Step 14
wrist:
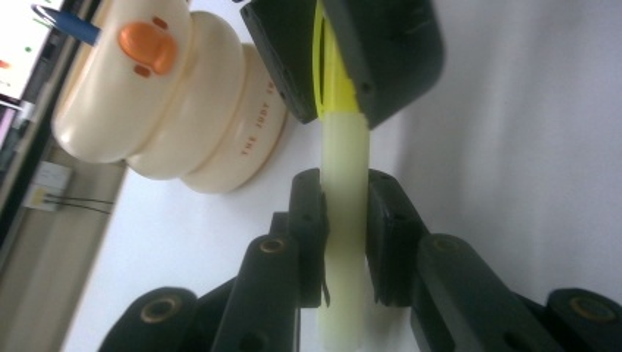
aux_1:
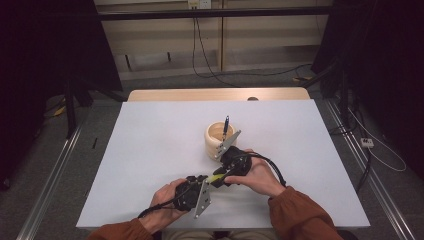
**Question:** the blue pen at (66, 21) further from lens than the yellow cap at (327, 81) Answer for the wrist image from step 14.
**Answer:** yes

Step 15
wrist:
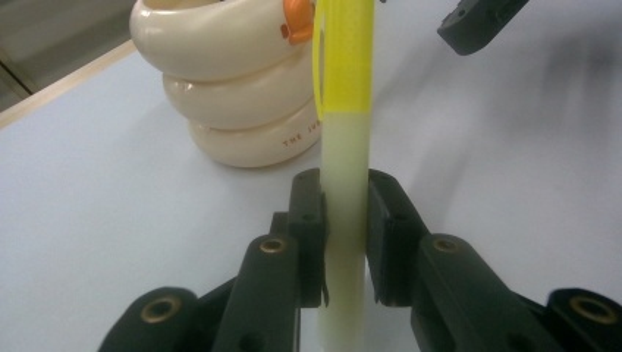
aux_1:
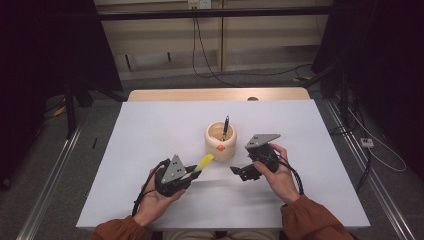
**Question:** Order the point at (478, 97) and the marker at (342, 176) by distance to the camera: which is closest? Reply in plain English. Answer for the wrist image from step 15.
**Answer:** Of the point at (478, 97) and the marker at (342, 176), nearest the camera position is the marker at (342, 176).

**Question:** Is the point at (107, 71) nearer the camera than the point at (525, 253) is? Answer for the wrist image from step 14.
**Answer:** no

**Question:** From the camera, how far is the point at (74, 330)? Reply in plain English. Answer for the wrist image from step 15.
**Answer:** The depth of the point at (74, 330) is 156 millimetres.

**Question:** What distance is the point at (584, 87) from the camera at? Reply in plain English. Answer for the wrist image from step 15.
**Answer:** The point at (584, 87) has a depth from the camera of 208 millimetres.

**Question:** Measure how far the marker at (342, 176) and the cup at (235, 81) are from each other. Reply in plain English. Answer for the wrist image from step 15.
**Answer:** From the marker at (342, 176) to the cup at (235, 81) it is 100 millimetres.

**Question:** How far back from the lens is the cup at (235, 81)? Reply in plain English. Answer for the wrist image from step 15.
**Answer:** The cup at (235, 81) lies at roughly 159 millimetres from the camera.

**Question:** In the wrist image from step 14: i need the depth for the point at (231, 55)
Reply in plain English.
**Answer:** The z-distance from the camera to the point at (231, 55) is 163 millimetres.

